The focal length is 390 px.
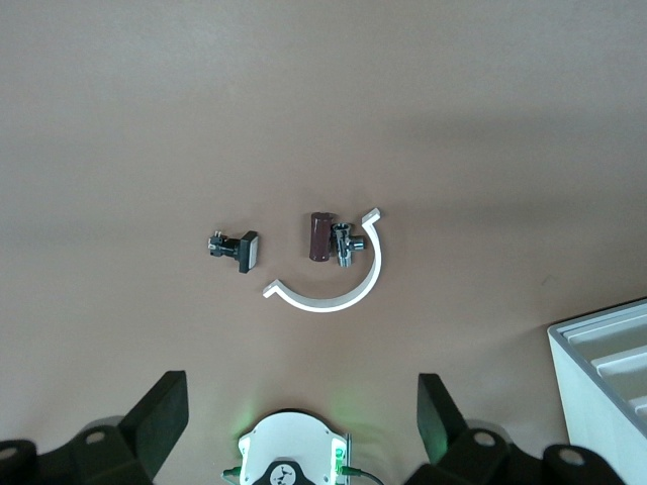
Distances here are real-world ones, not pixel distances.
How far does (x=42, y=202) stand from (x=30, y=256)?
9.0 cm

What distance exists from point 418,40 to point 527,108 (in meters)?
0.15

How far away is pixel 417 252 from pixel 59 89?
0.49 m

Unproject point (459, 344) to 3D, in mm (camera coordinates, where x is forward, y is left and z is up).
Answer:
(608, -207, -151)

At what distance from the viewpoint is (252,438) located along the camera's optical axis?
65.8cm

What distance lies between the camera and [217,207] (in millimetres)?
523

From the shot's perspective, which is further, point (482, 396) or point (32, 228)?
point (482, 396)

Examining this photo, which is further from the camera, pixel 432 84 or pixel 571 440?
pixel 571 440

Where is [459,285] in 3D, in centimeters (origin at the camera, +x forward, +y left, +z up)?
(56.5, -19.2, -5.6)

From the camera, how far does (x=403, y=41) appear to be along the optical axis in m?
0.44

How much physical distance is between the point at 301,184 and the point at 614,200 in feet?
1.35

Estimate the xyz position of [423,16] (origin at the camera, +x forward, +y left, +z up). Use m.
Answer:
(0.430, -0.107, 0.255)

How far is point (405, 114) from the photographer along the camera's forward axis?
0.47 metres

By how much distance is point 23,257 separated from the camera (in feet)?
1.82

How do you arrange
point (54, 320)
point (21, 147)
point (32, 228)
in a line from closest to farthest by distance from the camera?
point (21, 147), point (32, 228), point (54, 320)

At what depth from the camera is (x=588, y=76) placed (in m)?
0.45

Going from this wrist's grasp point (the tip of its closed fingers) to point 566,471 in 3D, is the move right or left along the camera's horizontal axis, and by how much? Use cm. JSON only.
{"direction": "right", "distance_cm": 6.7}

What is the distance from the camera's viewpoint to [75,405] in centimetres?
66.8

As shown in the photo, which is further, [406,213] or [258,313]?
[258,313]

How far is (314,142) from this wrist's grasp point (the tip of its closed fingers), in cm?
37.5

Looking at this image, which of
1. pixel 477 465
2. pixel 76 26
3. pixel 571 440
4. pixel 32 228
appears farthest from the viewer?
pixel 571 440

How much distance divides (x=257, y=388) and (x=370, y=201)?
366mm

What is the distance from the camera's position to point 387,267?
554mm

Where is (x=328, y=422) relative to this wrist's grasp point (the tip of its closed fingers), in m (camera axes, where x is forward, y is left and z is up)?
(0.512, -0.013, -0.243)

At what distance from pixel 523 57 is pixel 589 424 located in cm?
49.6

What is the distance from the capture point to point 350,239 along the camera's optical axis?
0.52 m

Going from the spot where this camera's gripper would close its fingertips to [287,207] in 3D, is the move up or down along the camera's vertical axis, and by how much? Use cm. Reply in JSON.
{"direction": "up", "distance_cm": 11.4}
